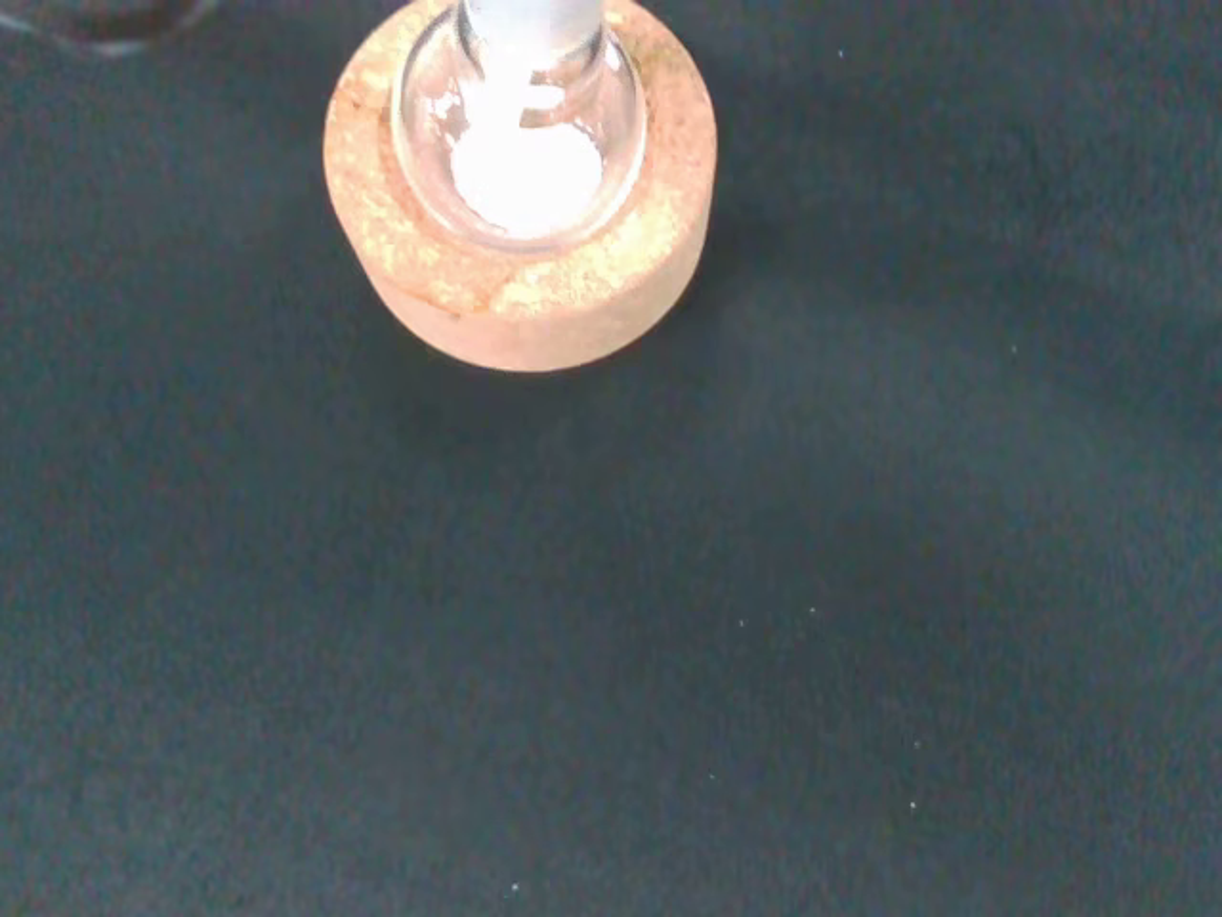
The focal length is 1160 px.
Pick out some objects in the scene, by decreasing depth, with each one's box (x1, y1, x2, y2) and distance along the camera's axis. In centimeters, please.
- round cork ring: [323, 0, 716, 373], 22.7 cm
- clear glass object: [391, 0, 647, 252], 22.1 cm

